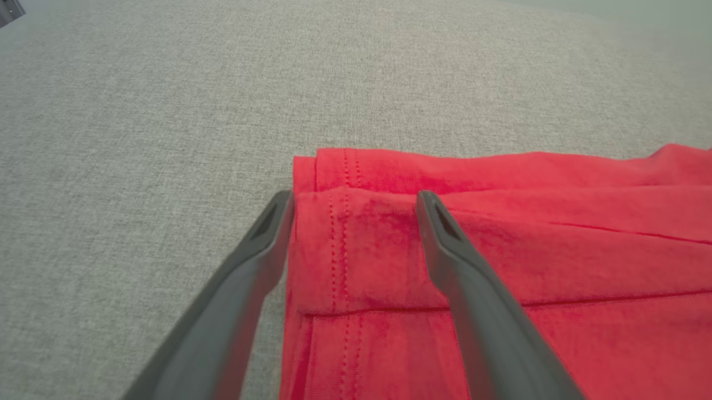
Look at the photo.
the point at (338, 165) camera distance (centimetres): 13.1
distant one of the point at (58, 285), the point at (557, 130): point at (557, 130)
the point at (365, 114) distance to camera (centimetres): 17.5
nearer the camera, the point at (637, 120) or the point at (511, 160): point at (511, 160)
distance from the point at (651, 81) to the point at (58, 285) (centimetres): 39.3
depth reading for the point at (651, 81) (centimetres): 23.0
